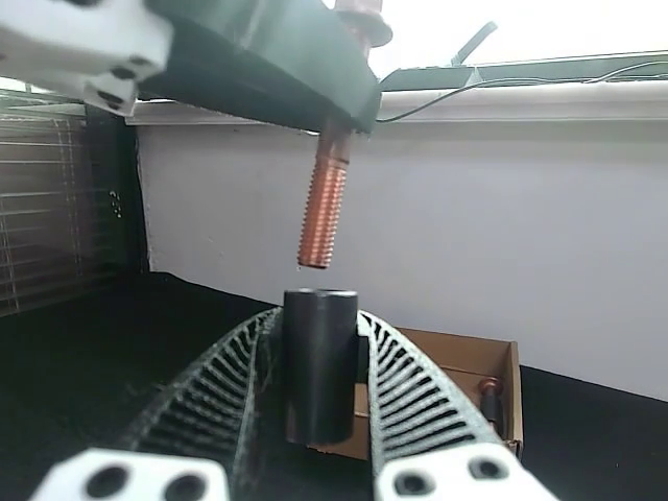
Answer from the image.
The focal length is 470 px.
**Range to the point at x=503, y=168?
(A) 24 cm
(B) 46 cm**
B

**Estimate depth: the short black cylindrical sleeve seen at x=320, y=360.
(A) 12 cm
(B) 24 cm
(C) 6 cm**
A

**Is the point at x=179, y=297 nearer to the point the photo was taken from than the point at x=385, y=438?
(A) No
(B) Yes**
A

**From this vantage point, how far off is the point at x=191, y=170?
(A) 12 cm
(B) 39 cm
(C) 70 cm
(D) 22 cm**
C

**Between the point at x=568, y=430 and the point at x=400, y=355, what's closest to the camera?
(A) the point at x=400, y=355
(B) the point at x=568, y=430**
A

**Find the real distance, not the image one, between the point at x=179, y=297 and the short black cylindrical sleeve seen at x=320, y=360.
(A) 66 cm
(B) 132 cm**
A

**Range to the point at x=625, y=82?
(A) 161 cm
(B) 37 cm
(C) 18 cm
(D) 78 cm**
B

